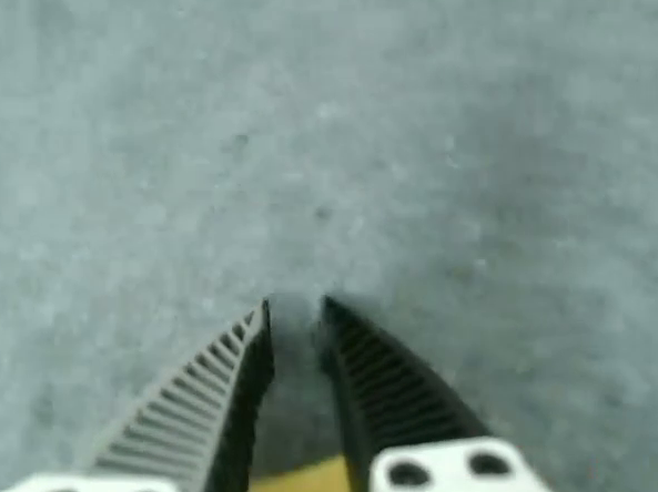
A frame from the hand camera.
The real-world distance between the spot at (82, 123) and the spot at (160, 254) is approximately 3.3 centimeters.
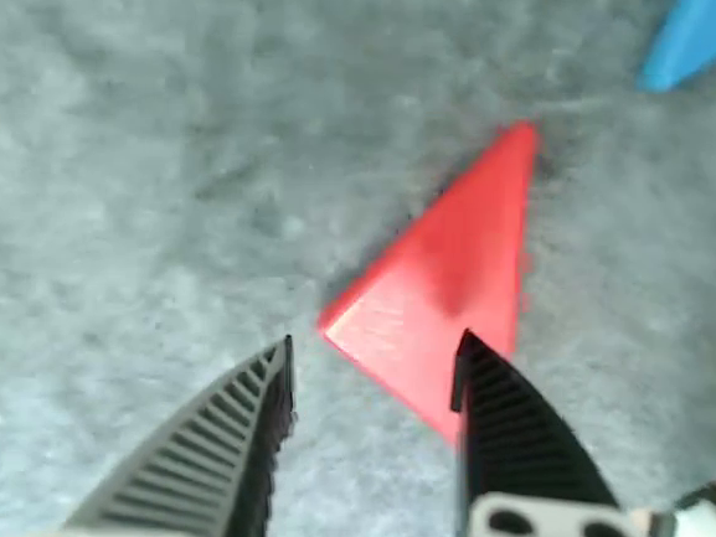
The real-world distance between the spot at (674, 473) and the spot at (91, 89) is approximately 17.8 centimeters.
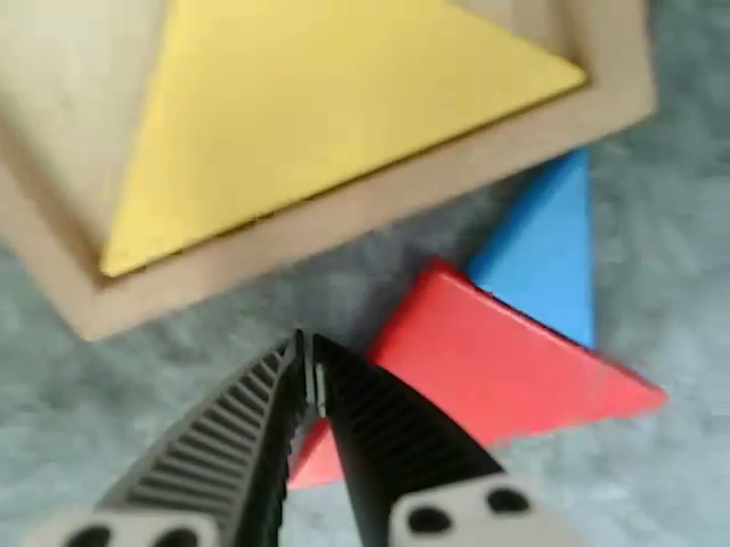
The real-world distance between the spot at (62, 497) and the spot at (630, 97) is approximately 15.8 centimeters.
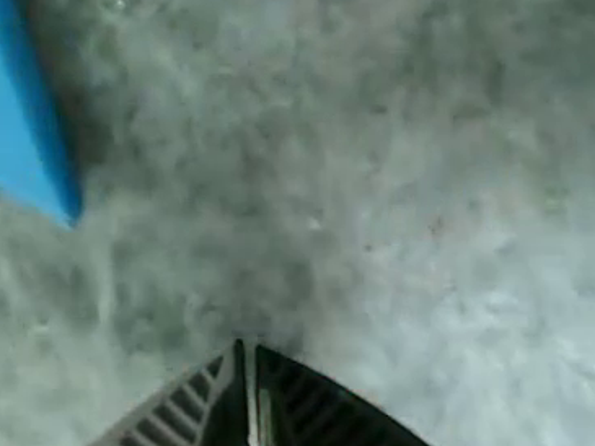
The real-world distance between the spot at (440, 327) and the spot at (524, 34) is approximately 4.5 centimeters.
